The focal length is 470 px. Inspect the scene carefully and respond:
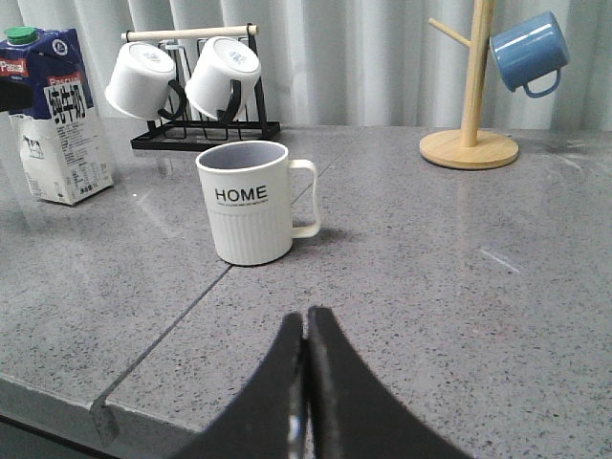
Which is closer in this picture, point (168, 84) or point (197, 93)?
point (197, 93)

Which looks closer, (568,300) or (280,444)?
(280,444)

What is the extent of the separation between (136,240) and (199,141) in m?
0.326

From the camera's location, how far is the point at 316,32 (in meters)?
0.778

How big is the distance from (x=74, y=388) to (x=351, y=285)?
0.216 metres

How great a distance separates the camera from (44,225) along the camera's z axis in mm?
550

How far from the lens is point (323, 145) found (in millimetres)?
732

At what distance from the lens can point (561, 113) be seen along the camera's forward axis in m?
0.724

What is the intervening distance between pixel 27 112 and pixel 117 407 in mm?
405

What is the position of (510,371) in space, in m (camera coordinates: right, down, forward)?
(0.131, 0.097, 0.300)

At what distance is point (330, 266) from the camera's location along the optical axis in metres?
0.424

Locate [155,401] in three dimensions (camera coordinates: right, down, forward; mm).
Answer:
(-94, 116, 301)

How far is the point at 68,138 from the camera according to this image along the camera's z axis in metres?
0.571

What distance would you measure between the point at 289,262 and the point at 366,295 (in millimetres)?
86

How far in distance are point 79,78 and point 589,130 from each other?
72.8 cm

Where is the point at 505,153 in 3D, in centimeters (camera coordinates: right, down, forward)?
(25.9, -8.3, 60.6)

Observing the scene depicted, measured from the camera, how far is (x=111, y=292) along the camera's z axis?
41.4 cm

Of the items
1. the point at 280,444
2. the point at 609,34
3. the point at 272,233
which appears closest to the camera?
the point at 280,444

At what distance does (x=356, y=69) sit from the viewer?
79.5 centimetres

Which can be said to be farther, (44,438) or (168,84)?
(168,84)

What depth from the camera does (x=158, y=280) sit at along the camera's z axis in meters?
0.425

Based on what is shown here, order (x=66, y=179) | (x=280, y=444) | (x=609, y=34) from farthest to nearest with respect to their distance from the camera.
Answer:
(x=609, y=34), (x=66, y=179), (x=280, y=444)

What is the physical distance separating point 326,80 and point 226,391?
2.061 ft
